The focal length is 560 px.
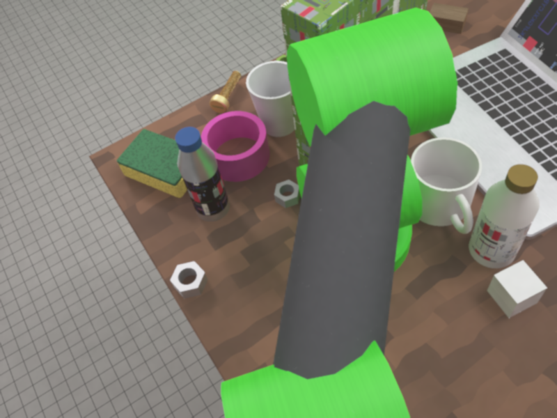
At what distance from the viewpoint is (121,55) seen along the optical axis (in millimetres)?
2094

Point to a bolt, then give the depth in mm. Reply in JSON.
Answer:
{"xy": [225, 94], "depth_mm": 880}

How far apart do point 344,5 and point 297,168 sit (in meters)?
0.188

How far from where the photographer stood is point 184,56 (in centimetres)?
205.3

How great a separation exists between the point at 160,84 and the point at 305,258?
1.696m

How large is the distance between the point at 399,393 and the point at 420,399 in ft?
0.894

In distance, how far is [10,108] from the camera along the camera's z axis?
6.534 feet

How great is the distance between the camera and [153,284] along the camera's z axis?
1522mm

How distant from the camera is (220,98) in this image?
2.833 feet

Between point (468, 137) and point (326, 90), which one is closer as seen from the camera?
point (326, 90)

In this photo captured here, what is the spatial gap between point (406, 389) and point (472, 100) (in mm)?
445

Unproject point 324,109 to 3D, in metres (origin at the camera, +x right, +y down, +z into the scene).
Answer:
(0.036, -0.078, 0.432)

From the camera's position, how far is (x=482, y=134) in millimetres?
791

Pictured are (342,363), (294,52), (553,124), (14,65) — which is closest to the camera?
(342,363)

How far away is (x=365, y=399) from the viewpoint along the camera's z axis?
361 millimetres

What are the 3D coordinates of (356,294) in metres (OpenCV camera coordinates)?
(0.056, 0.061, 0.394)

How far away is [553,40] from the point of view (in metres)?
0.832

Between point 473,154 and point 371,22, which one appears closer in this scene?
point 371,22

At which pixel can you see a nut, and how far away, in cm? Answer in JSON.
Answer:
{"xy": [288, 199], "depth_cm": 75.6}

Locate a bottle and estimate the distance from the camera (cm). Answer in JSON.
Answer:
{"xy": [505, 217], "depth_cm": 60.1}
